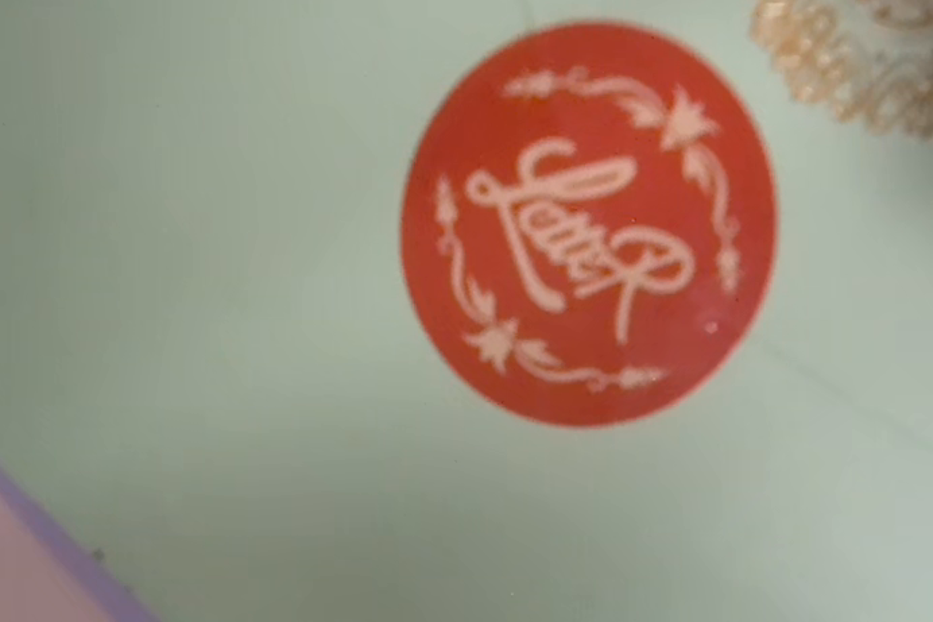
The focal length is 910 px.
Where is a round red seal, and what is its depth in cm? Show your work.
Location: (593, 196)
Edge pixels: (402, 224), (775, 224)
Size in pixels = 775 − 402 = 373 px
Real size ≈ 3.3 cm
Distance = focal length × real size / size in pixels = 910 × 3.3 / 373 = 8.1 cm
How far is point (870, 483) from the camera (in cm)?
8.5
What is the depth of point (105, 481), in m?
0.087
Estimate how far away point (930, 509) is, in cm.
8.5
